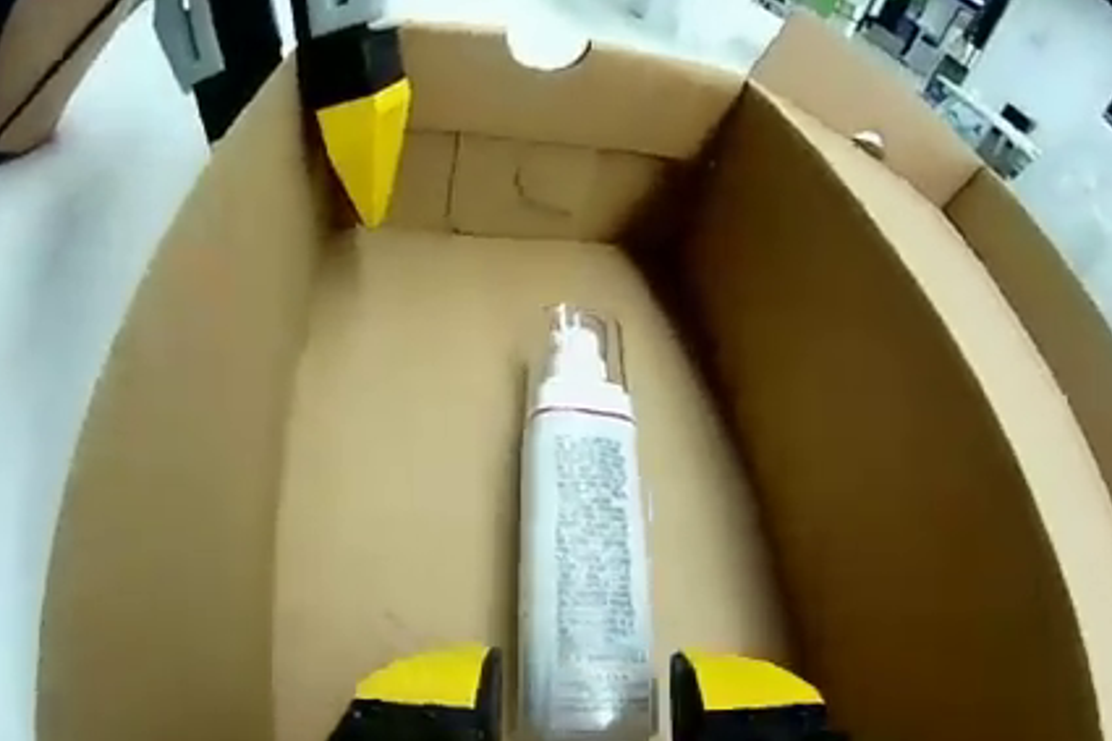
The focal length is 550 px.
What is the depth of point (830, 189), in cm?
14.2
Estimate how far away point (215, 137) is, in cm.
13.6
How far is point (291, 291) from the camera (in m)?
0.14
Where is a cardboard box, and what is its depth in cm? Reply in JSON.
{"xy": [880, 394], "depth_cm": 12.6}
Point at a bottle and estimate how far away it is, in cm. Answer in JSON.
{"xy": [584, 572], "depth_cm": 12.3}
